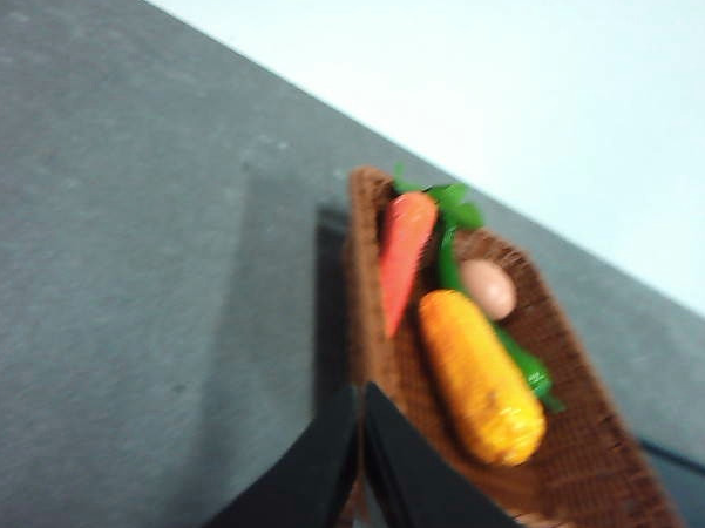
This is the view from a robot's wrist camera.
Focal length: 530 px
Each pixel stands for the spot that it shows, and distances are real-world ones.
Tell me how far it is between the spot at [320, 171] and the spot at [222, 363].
Estimated: 11.9 inches.

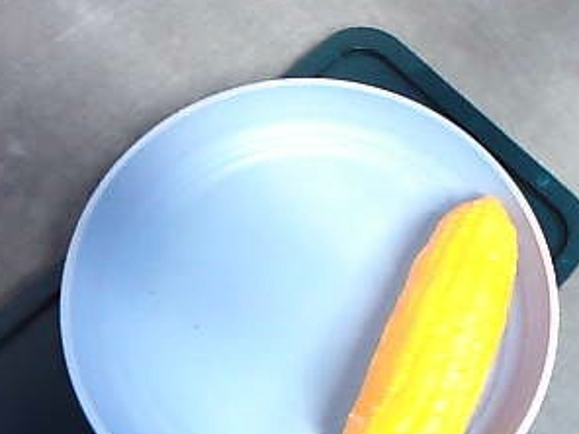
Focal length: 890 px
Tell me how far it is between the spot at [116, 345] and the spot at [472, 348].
Estimated: 5.7 inches.

